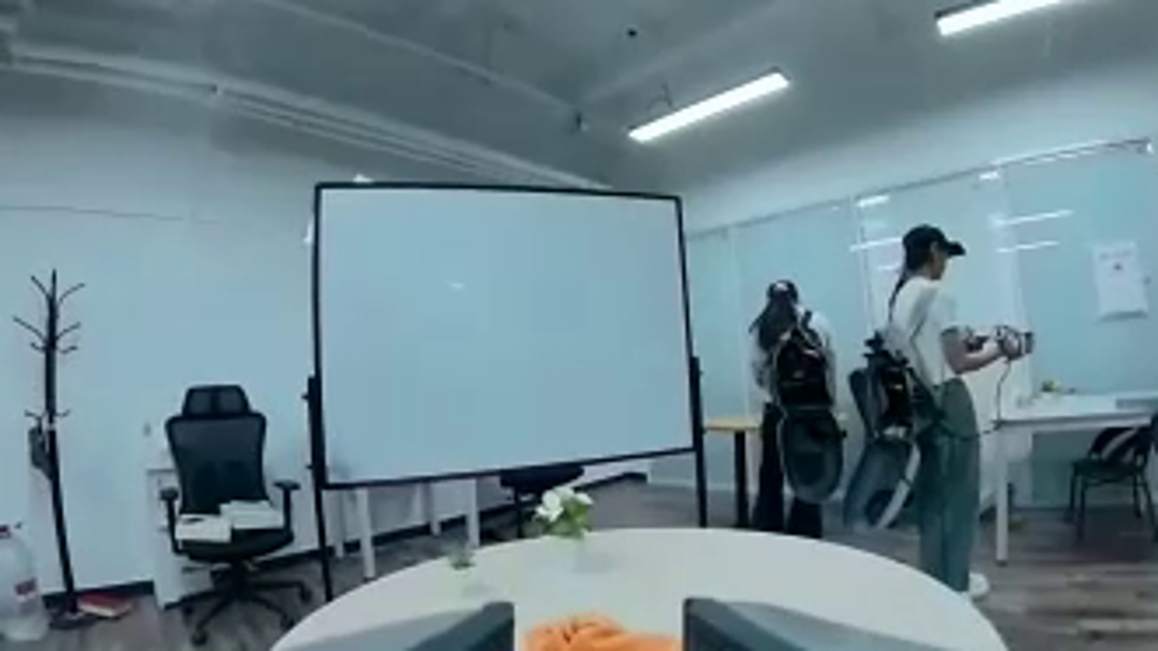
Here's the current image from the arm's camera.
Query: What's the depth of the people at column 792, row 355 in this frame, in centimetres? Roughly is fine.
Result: 259 cm
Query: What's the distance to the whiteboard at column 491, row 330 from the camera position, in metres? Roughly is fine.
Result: 1.58 m
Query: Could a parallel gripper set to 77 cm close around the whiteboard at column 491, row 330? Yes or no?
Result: no
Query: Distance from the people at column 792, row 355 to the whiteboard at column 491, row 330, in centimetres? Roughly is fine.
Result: 168 cm
